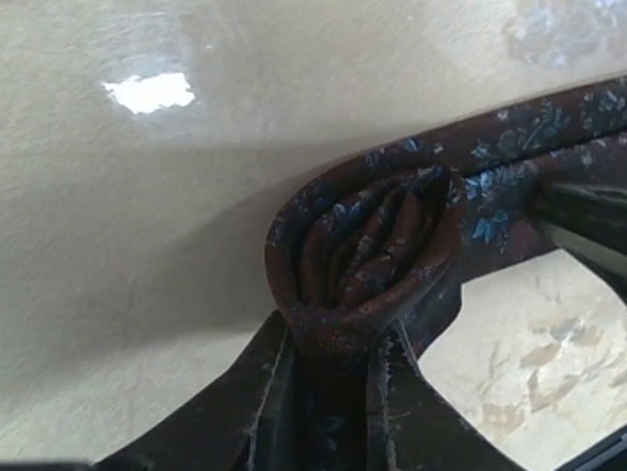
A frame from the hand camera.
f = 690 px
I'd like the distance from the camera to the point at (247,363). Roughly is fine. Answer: 11cm.
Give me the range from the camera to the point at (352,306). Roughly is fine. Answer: 13cm.
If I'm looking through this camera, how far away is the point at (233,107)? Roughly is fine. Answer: 15cm.
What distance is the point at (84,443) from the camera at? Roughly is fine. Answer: 17cm.
